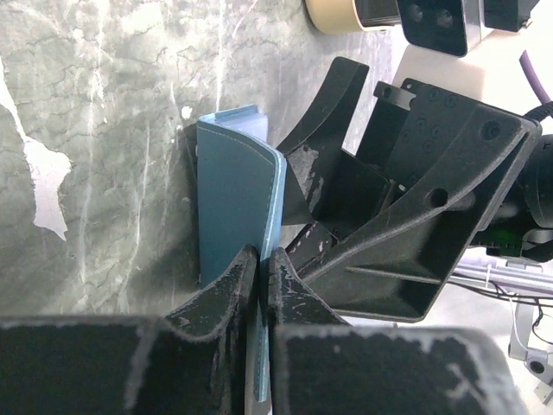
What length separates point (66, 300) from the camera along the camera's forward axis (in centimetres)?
14.9

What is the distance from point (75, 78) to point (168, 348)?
0.140 m

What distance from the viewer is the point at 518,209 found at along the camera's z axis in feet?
0.770

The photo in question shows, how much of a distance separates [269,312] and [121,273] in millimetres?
111

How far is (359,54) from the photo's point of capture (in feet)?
1.497

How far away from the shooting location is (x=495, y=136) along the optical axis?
0.147 meters

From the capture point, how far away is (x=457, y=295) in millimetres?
1014

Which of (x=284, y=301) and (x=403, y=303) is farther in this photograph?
(x=403, y=303)

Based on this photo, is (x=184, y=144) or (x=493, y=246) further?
(x=493, y=246)

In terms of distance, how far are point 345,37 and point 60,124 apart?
34.3cm

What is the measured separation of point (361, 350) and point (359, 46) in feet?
1.554

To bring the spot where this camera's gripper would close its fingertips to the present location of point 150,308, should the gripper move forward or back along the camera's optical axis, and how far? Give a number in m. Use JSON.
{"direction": "forward", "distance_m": 0.040}

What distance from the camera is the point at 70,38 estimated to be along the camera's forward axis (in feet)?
0.458

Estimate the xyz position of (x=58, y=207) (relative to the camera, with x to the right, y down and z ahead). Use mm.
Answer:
(-83, 0, 142)

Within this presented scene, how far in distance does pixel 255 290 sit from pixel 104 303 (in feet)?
0.286

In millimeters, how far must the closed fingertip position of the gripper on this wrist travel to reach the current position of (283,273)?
37

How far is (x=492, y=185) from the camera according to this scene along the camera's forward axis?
152 mm

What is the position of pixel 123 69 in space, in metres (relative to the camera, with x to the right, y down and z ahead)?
(-0.066, -0.059, 0.161)

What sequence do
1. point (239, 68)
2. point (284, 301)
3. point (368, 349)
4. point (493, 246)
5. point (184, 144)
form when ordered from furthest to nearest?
point (493, 246), point (239, 68), point (184, 144), point (284, 301), point (368, 349)

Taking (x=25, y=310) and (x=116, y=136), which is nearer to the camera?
(x=25, y=310)

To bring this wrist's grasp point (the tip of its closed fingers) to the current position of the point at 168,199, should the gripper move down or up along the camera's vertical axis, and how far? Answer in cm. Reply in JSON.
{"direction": "up", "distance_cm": 2.3}

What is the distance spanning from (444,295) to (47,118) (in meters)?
1.092

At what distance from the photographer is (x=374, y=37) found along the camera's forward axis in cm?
50.6

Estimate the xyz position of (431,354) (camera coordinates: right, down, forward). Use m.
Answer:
(0.014, 0.013, 0.032)

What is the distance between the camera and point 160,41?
0.178 metres

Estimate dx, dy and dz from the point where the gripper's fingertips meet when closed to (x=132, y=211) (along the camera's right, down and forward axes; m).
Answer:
(-0.063, -0.017, 0.025)

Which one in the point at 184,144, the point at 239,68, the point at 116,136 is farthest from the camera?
the point at 239,68
